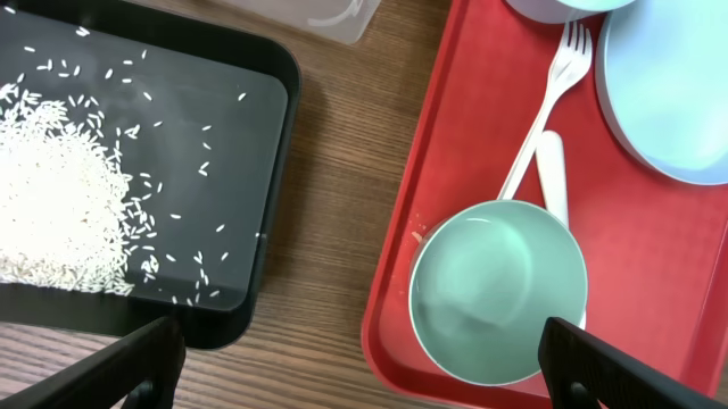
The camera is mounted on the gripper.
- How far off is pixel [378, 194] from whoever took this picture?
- Approx. 268 mm
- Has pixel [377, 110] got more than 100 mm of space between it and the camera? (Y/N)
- Y
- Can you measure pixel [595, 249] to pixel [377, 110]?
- Approx. 205 mm
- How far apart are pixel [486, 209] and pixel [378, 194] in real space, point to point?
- Approx. 75 mm
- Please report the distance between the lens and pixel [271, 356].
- Approx. 262 mm
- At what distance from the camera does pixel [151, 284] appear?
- Approx. 244 mm
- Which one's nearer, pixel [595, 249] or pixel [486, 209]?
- Pixel [486, 209]
